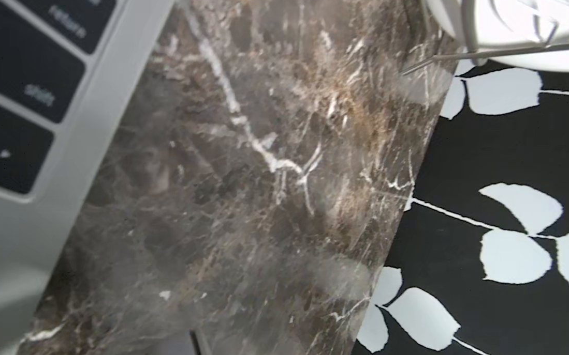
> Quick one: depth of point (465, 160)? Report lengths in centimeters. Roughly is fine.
That's 66 centimetres.
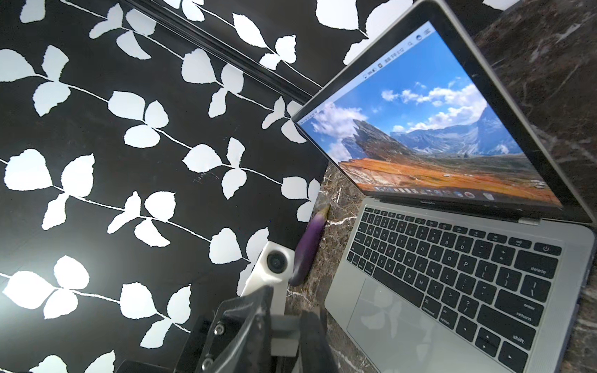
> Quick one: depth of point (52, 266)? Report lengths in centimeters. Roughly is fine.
That's 53 centimetres.
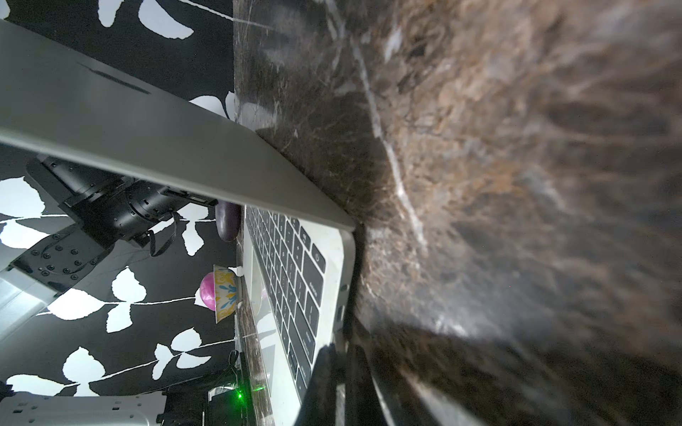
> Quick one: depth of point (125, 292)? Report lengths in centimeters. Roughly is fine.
That's 60 centimetres.
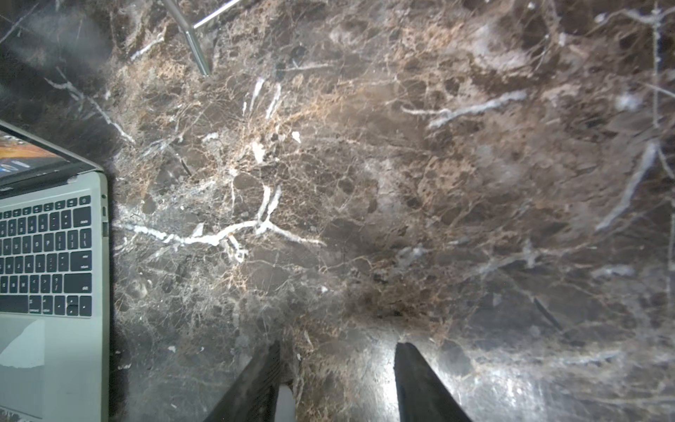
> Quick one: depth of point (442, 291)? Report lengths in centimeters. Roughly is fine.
That's 13 centimetres.
